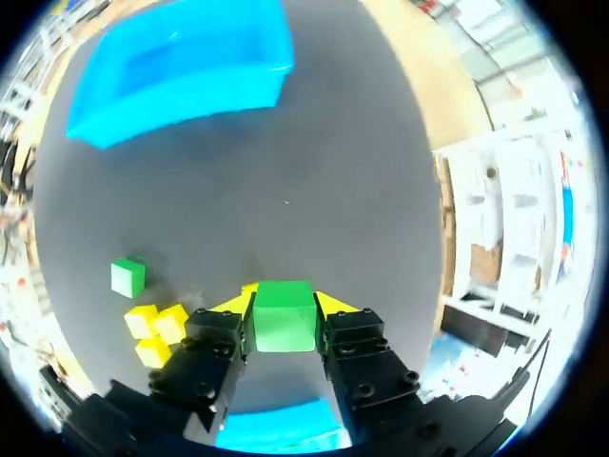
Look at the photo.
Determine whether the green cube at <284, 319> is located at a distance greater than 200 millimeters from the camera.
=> nope
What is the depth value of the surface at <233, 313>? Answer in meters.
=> Roughly 0.079 meters.
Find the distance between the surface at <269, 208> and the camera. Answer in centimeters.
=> Roughly 19.1 centimeters from the viewpoint.
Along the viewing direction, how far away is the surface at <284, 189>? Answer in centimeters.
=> Its depth is about 19.3 centimeters.
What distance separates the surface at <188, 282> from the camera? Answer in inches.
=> About 7.1 inches from the camera.
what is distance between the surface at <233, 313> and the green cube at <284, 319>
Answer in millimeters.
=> Looks like 23 millimeters.
